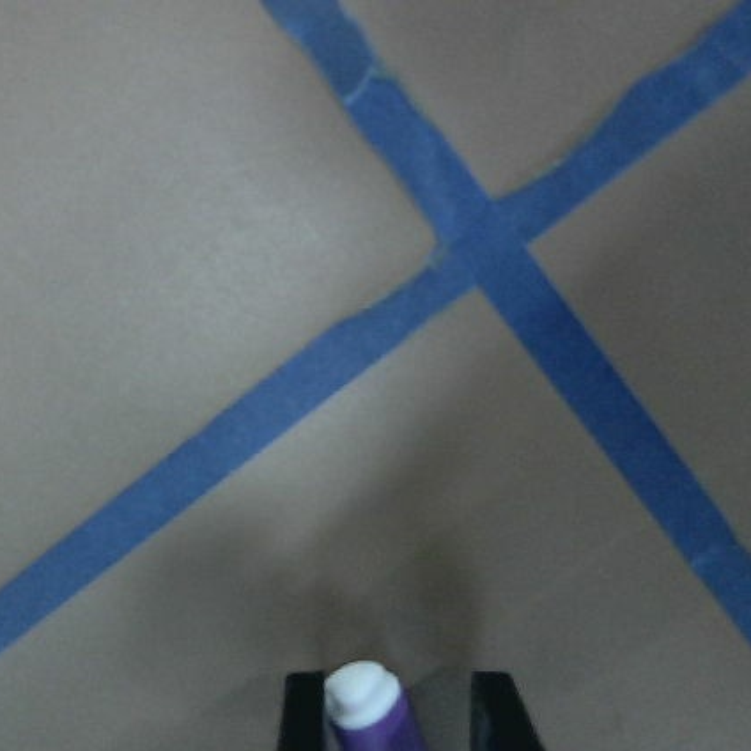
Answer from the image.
Q1. Let me know the depth of the purple pen. I need it in centimetres. Round it.
A1. 15

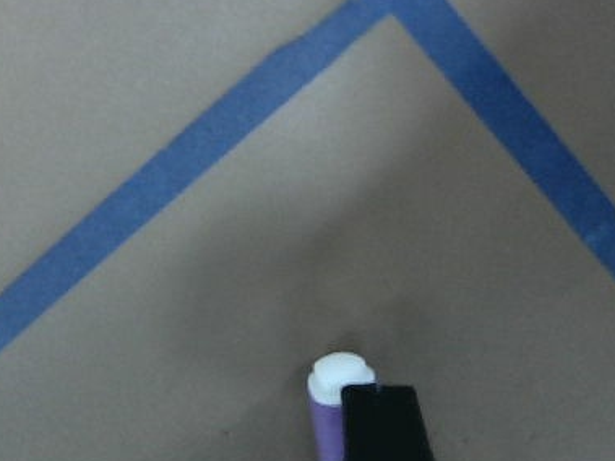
Q2. Let me know the depth of the purple pen. I need it in centimetres. Round it.
A2. 17

